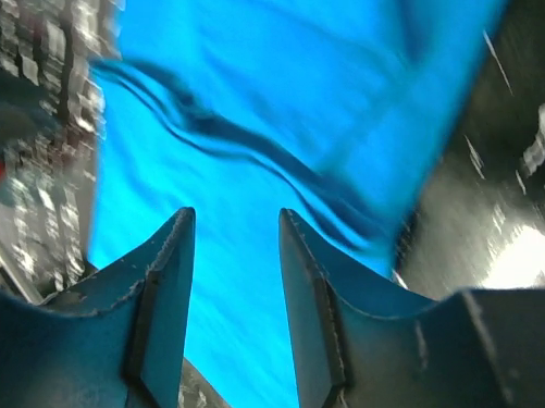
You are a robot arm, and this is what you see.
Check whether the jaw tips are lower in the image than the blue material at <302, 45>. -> Yes
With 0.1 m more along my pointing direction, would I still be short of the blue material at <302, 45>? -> No
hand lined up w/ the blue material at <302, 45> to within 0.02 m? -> No
